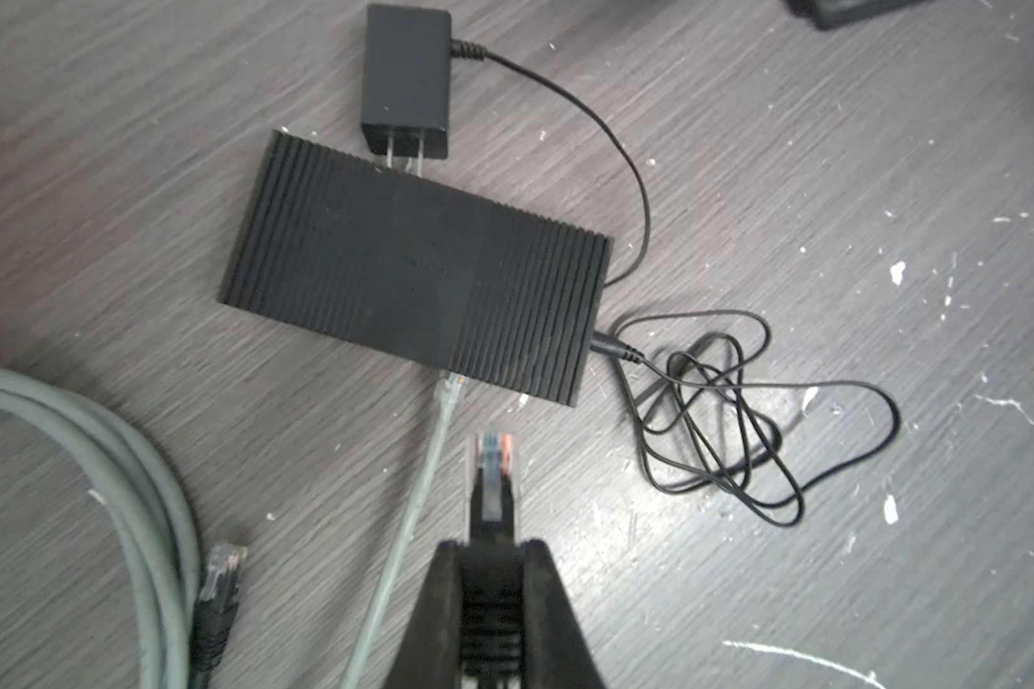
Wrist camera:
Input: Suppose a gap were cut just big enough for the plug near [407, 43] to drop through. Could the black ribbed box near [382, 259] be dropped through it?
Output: no
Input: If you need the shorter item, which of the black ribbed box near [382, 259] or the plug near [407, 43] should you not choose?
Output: the black ribbed box
